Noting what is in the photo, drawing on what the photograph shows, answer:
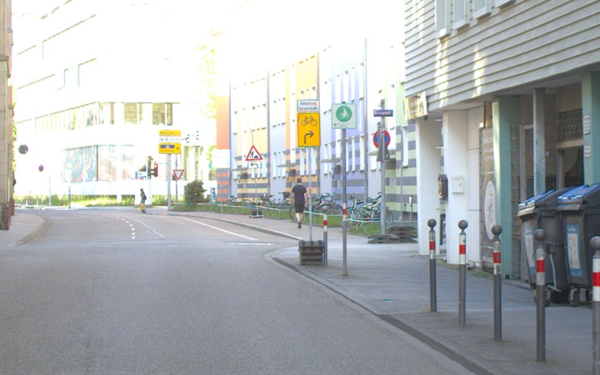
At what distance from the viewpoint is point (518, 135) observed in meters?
28.6

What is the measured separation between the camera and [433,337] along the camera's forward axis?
57.9 feet

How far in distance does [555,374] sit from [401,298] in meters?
10.2

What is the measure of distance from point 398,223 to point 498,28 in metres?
27.1

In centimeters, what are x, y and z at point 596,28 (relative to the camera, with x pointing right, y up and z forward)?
(380, 202, 2239)

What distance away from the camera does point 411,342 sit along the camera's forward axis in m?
17.8

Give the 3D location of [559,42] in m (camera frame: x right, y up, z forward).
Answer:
(3.64, 2.02, 24.43)

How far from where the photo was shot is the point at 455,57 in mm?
33119

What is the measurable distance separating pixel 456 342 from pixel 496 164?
1420cm

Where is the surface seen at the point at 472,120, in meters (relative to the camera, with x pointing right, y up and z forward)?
(3.31, 1.28, 33.43)

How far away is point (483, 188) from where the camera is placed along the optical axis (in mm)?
33402

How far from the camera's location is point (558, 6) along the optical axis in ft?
80.4

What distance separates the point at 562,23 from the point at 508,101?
4.91 metres

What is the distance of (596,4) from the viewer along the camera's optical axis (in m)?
22.4

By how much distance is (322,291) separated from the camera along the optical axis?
85.4 ft

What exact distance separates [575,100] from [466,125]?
6.87 meters

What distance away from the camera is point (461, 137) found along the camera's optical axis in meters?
33.6

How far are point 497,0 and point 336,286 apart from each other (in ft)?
18.7
